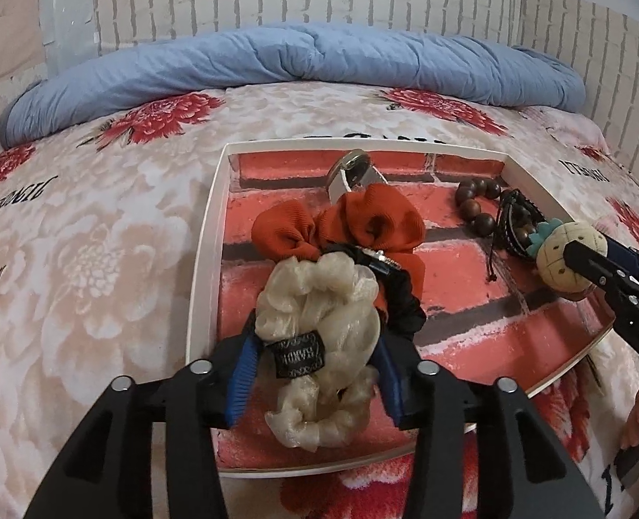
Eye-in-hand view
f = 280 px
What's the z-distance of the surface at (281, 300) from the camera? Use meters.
Somewhere near 0.103 m.
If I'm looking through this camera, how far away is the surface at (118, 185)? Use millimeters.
The camera is 232 mm from the surface at (118, 185).
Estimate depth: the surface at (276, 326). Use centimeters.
About 10.0 cm.
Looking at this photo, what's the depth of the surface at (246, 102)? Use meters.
That's 0.415 m.
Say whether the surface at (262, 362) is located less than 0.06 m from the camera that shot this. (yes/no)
no
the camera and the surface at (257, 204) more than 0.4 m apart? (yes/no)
no
